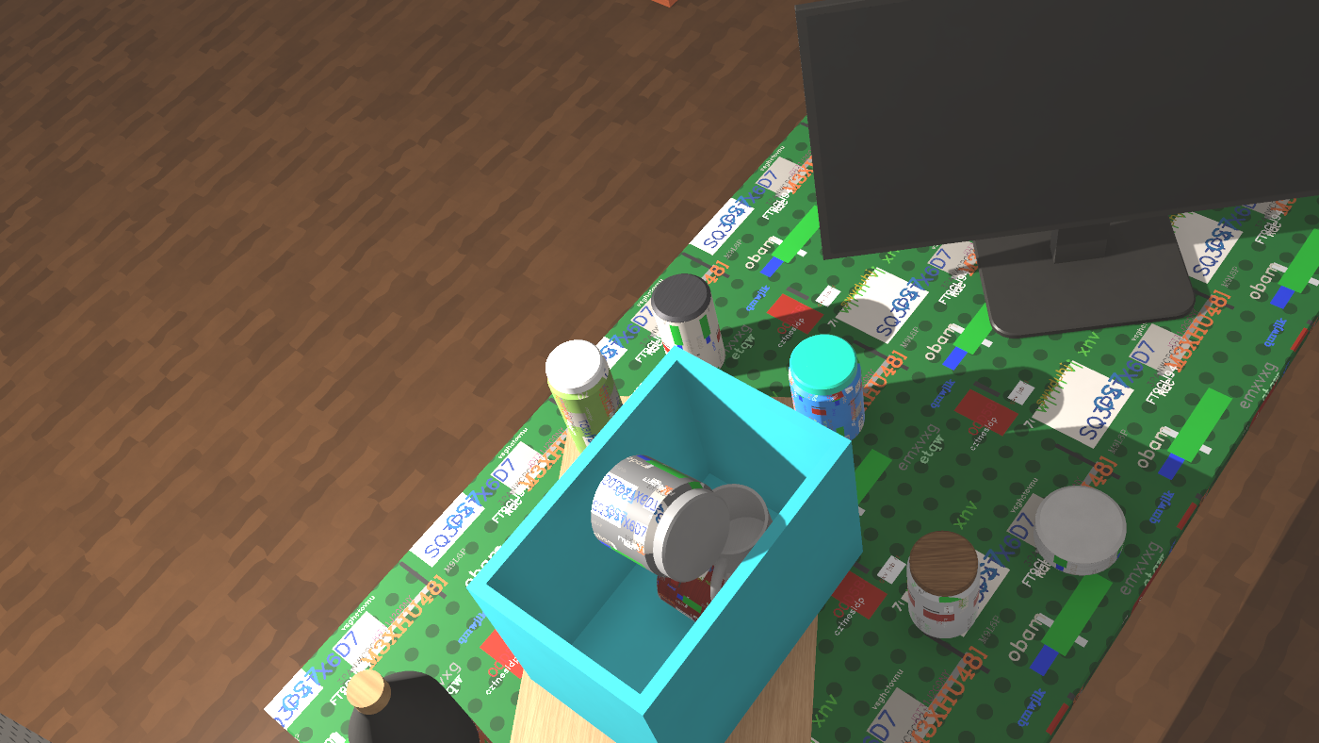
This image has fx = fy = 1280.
range to the spot at pixel (822, 115): 1.24 m.
the monitor near (1056, 139) camera distance: 1.27 m.
farther from viewpoint the can near (688, 318) vs the jar near (943, 584): The can.
lens-to-spot at pixel (650, 619) distance: 1.30 m.
measured distance the monitor near (1056, 139) to the can near (688, 318): 0.41 m.
